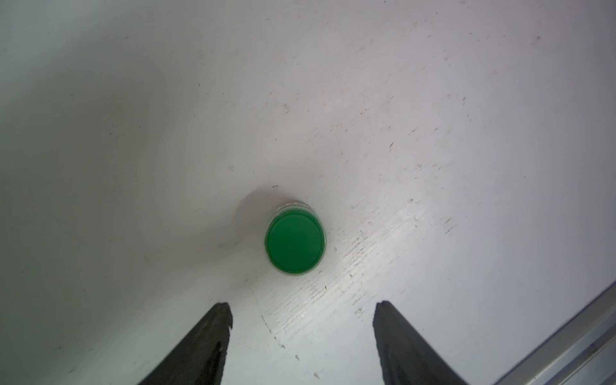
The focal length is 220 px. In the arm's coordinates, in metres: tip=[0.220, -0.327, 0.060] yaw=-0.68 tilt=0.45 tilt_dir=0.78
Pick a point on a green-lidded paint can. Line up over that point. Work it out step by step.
Green-lidded paint can: pixel (296, 234)
Where the gripper would land: (300, 267)
Gap right in the picture ≈ -0.004 m
Gap up in the picture ≈ 0.029 m
Picture right, in the arm's axes = (cos(yaw), sin(yaw)) = (cos(-0.68), sin(-0.68)) = (0.778, -0.629)
Picture up, in the arm's axes = (-sin(yaw), cos(yaw)) = (0.629, 0.778)
Move = gap right · picture right + gap up · picture up = -0.004 · (0.778, -0.629) + 0.029 · (0.629, 0.778) = (0.015, 0.025) m
Goal = tip + move = (0.220, -0.327) + (0.015, 0.025) = (0.235, -0.302) m
Distance to move = √(0.015² + 0.025²) = 0.029 m
Already lined up (within 0.02 m)? 0.029 ≥ 0.02, so no
